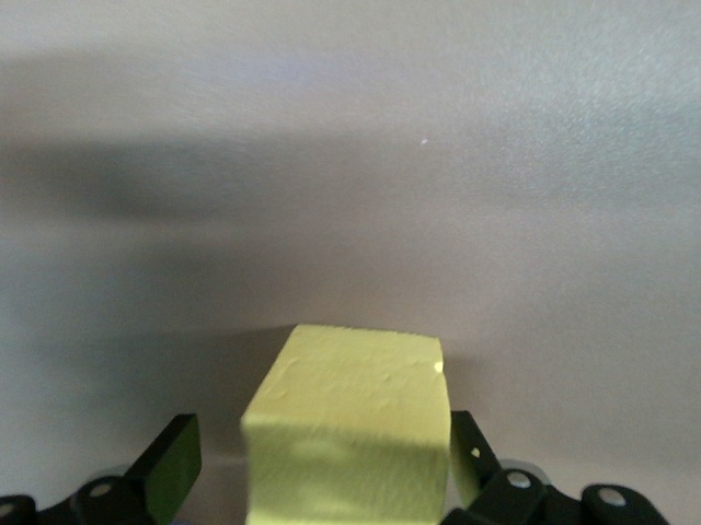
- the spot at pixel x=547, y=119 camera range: 5.7 inches
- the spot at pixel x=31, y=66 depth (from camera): 6.4 inches
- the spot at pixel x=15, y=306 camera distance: 7.7 inches
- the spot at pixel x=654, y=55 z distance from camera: 5.3 inches
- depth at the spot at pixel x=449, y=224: 6.3 inches
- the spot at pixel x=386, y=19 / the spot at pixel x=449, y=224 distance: 2.9 inches
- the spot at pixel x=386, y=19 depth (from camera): 5.6 inches
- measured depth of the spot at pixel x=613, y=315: 6.4 inches
